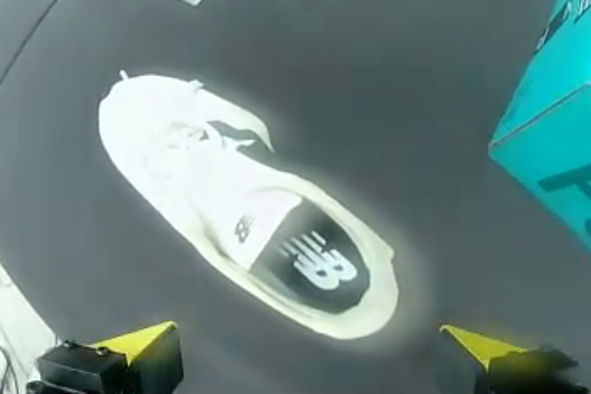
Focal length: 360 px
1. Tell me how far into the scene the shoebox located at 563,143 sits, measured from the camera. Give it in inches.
7.9 in
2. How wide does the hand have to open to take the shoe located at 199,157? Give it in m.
0.072 m
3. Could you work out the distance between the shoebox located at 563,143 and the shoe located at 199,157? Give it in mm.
247 mm
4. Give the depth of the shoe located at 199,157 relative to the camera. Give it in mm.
219 mm
